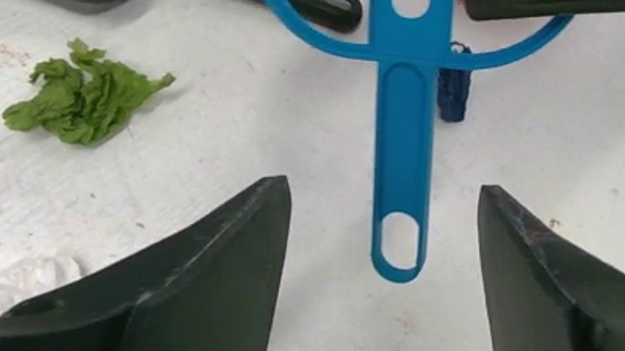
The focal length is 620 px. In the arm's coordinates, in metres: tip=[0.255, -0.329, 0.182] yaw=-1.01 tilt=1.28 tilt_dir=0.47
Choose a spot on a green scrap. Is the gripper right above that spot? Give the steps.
Green scrap: pixel (88, 97)
Going straight down, the gripper lands at: (299, 280)
Gap right in the picture ≈ -0.106 m
Gap up in the picture ≈ 0.076 m
Picture right, in the arm's axes = (cos(yaw), sin(yaw)) = (cos(-1.01), sin(-1.01)) = (0.532, -0.847)
Picture up, in the arm's axes = (-sin(yaw), cos(yaw)) = (0.847, 0.532)
Move = gap right × picture right + gap up × picture up = -0.106 × (0.532, -0.847) + 0.076 × (0.847, 0.532) = (0.008, 0.130) m
New position = tip + move = (0.255, -0.329) + (0.008, 0.130) = (0.263, -0.199) m
Length of the move = √(0.008² + 0.130²) = 0.130 m
Lined up (within 0.02 m)? 0.130 ≥ 0.02, so no
